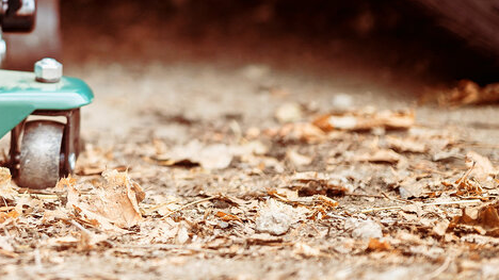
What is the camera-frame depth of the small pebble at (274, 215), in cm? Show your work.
Edges: (256, 218), (298, 218)
Actual size parallel to the image plane ≈ 2.5 cm
Size in pixels = 298 − 256 = 42 px
Focal length ≈ 2830 px
Depth = focal length × actual size ÷ size in pixels = 2830 × 2.5 ÷ 42 = 168.5 cm
